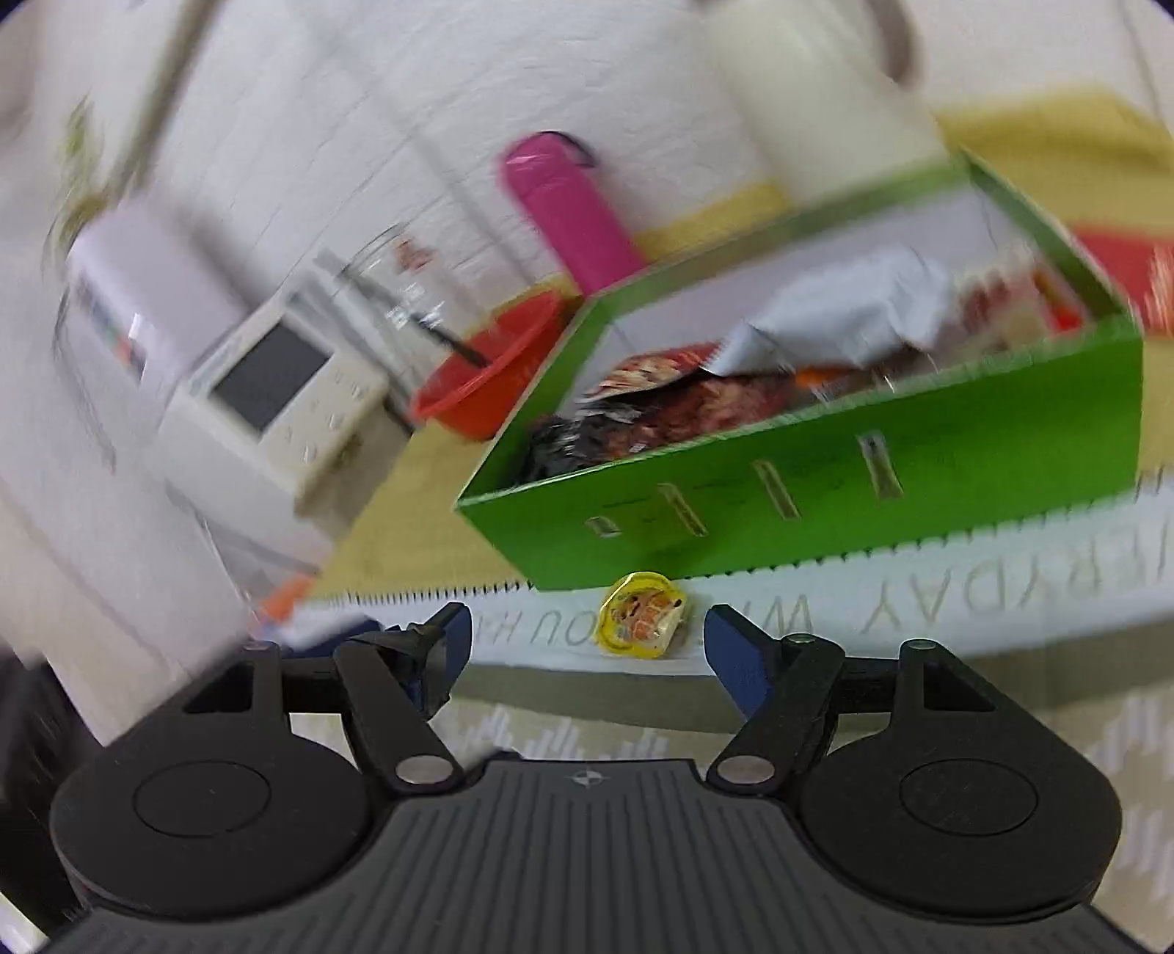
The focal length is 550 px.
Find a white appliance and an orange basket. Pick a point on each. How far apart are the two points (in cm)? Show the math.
White appliance: pixel (279, 442), depth: about 57.5 cm
Orange basket: pixel (470, 398), depth: about 44.4 cm
Gap across the image: about 27.1 cm
Depth gap = 57.5 - 44.4 = 13.1 cm
Total distance = sqrt(gap across the image^2 + depth gap^2) = sqrt(27.1^2 + 13.1^2) = 30.1 cm
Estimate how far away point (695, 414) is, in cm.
23.1
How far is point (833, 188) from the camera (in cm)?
27.9
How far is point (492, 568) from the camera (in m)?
0.323
